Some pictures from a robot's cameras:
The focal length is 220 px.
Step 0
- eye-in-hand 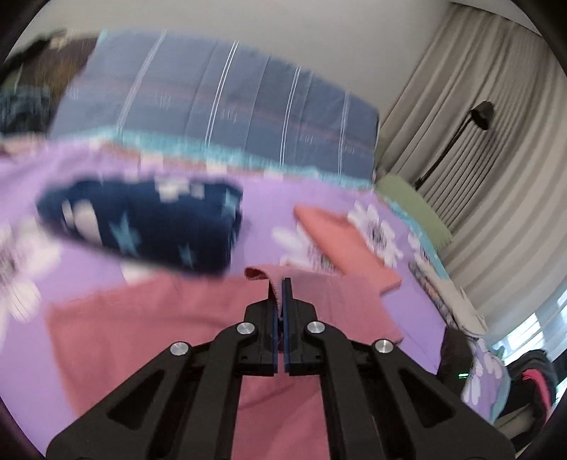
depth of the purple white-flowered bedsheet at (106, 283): 20.4 cm
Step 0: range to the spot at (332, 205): 62.5 cm
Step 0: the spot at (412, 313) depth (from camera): 39.5 cm
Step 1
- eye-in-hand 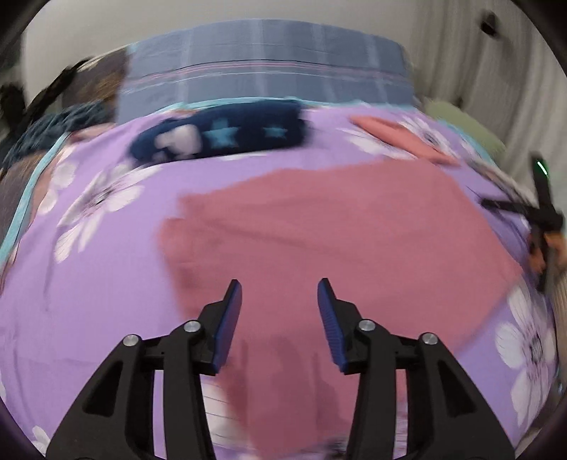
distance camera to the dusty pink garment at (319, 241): 21.9 cm
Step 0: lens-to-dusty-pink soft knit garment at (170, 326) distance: 20.3 cm
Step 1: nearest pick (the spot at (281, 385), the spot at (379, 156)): The spot at (281, 385)
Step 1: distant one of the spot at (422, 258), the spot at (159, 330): The spot at (422, 258)
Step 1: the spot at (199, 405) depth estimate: 4.4 cm
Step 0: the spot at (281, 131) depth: 83.3 cm
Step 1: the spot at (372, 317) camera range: 16.6 cm
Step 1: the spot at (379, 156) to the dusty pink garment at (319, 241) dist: 22.9 cm
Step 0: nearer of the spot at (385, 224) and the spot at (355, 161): The spot at (385, 224)
